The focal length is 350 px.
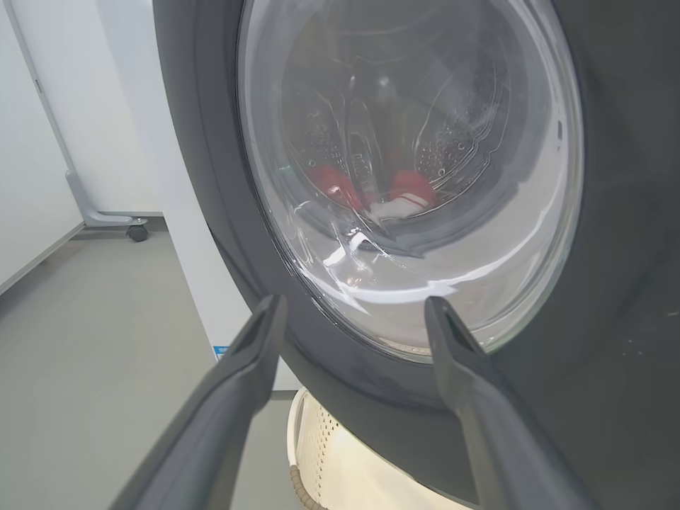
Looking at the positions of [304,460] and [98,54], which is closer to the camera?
[304,460]

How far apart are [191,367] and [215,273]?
0.977 ft

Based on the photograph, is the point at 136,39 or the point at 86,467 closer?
the point at 136,39

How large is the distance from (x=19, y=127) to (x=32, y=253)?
1.016 ft

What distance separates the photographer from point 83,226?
3.513 feet

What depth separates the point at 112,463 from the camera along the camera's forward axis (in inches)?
20.22

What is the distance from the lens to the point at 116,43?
0.319 metres

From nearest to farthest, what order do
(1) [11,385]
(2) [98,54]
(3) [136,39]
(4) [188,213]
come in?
(3) [136,39] < (4) [188,213] < (1) [11,385] < (2) [98,54]

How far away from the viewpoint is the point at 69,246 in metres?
1.041

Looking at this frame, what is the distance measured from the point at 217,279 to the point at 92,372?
1.330ft

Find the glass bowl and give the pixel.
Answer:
(404, 178)

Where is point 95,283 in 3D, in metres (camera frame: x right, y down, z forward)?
(-0.610, 0.073, 0.888)

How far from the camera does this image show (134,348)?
0.707 m

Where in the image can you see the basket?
[334,460]

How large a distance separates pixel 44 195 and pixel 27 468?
2.298 feet

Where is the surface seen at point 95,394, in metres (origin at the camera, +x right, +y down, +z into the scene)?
(-0.425, 0.243, 0.617)

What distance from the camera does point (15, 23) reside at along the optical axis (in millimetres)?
796

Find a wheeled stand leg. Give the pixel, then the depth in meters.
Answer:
(113, 216), 1.070 meters

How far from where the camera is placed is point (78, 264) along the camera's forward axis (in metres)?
0.959

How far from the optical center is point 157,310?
79.7cm
